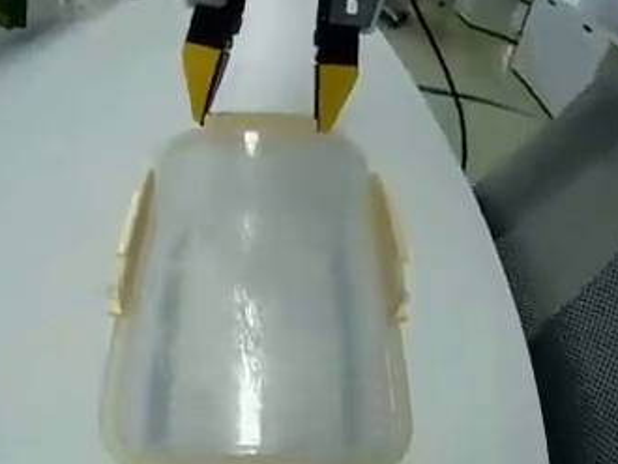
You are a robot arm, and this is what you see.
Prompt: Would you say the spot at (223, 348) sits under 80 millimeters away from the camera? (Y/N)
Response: N

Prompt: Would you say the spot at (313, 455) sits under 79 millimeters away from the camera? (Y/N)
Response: N

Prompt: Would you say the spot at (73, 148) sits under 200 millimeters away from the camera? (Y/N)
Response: N

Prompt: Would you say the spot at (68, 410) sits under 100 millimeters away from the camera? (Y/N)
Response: N

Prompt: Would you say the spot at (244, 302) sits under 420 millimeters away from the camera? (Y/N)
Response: Y

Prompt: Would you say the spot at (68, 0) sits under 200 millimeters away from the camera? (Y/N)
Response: N

